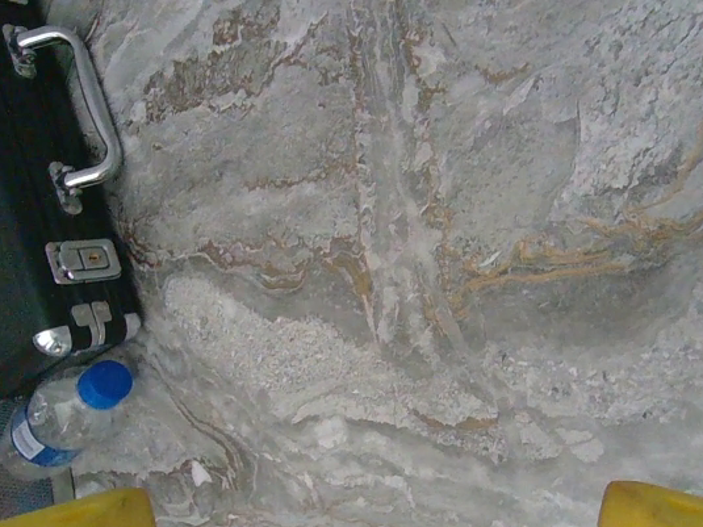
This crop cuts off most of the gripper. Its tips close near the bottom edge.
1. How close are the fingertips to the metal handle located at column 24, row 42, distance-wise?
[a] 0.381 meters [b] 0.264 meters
a
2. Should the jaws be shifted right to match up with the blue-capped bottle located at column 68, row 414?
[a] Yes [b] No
b
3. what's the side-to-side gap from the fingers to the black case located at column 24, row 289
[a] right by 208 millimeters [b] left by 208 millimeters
b
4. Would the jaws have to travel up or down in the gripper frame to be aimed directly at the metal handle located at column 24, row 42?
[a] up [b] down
a
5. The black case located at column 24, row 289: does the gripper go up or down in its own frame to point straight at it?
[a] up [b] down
b
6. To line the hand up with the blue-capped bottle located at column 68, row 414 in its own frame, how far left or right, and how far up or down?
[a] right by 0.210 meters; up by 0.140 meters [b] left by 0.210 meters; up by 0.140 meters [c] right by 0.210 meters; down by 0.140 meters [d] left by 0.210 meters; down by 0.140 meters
d
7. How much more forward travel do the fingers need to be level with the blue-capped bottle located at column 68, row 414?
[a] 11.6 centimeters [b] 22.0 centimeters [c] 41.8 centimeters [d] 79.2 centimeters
b
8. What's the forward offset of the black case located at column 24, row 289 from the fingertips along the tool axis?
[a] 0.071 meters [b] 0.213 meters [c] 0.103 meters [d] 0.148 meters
b
